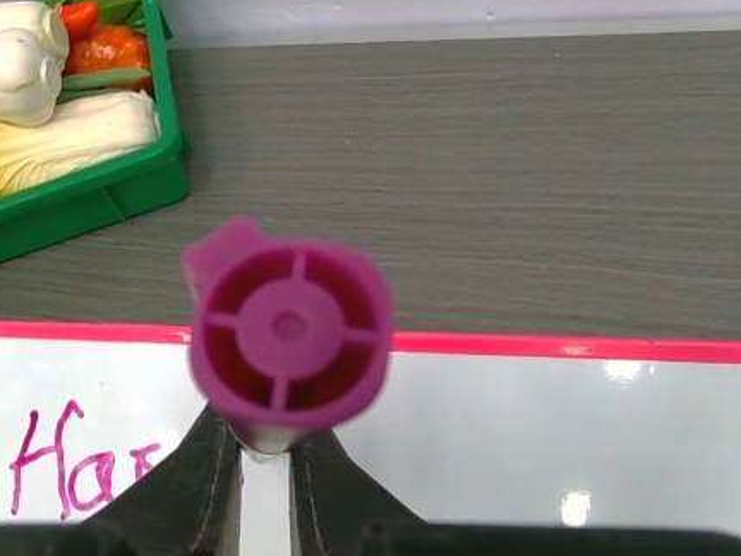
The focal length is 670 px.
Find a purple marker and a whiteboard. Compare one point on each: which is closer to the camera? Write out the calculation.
Purple marker: pixel (294, 320), depth: about 5.6 cm
Whiteboard: pixel (487, 429), depth: about 18.7 cm
Depths: 5.6 < 18.7
Closer to the camera: purple marker
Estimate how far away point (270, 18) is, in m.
0.587
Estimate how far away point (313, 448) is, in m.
0.111
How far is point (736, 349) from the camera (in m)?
0.169
